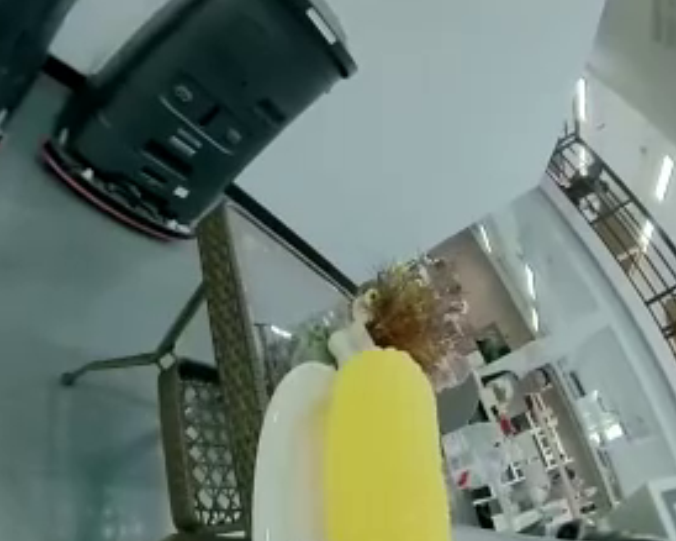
the corn at (388, 463) depth ... 0.1 m.
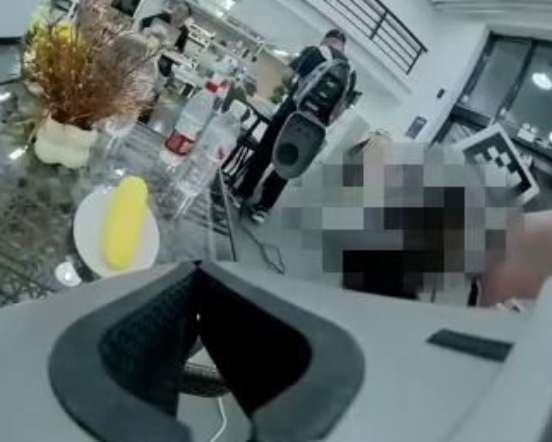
the point at (223, 209) depth ... 0.6 m.
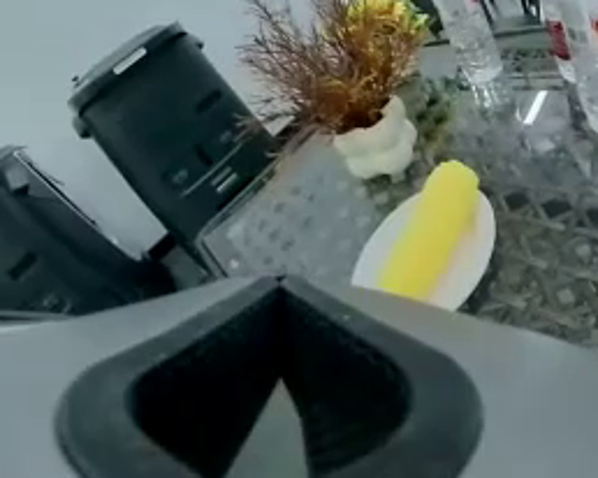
the point at (100, 228) depth ... 1.5 m.
